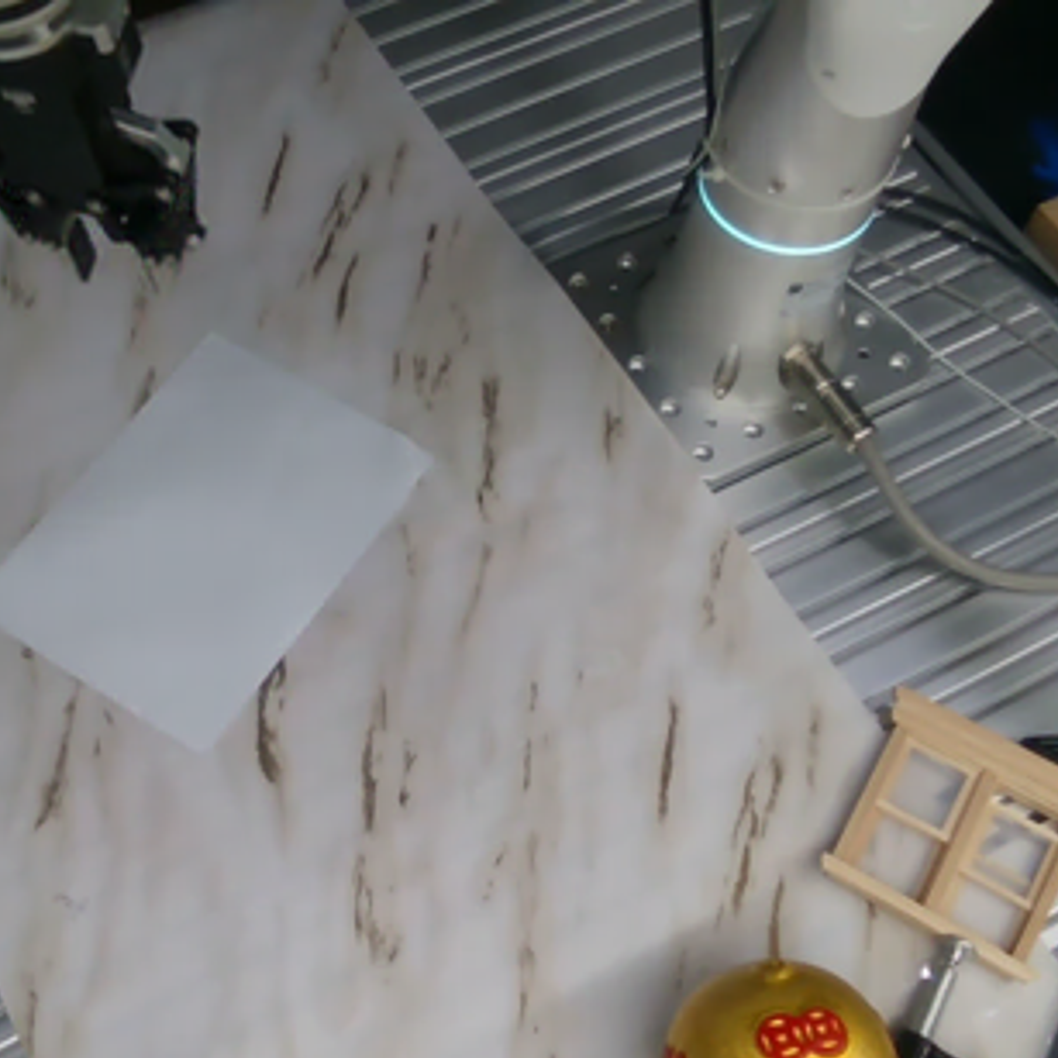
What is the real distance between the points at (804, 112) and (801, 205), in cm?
7.7
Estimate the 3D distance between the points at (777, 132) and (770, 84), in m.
0.03
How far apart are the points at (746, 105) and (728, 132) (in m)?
0.03
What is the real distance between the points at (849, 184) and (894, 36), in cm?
12.7
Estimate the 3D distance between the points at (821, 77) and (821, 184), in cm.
8.9
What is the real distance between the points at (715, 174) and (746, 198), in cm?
3.2
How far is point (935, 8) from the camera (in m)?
0.90
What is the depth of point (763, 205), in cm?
104.9
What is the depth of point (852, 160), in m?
1.00
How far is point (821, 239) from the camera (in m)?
1.07
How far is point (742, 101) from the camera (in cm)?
101.1
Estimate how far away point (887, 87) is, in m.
0.95
